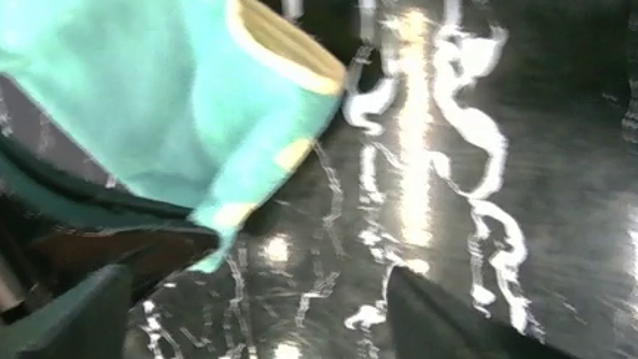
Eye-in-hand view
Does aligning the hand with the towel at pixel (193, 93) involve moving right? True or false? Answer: False.
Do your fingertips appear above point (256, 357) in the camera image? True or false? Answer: True.
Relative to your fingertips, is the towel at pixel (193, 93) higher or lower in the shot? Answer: Higher.
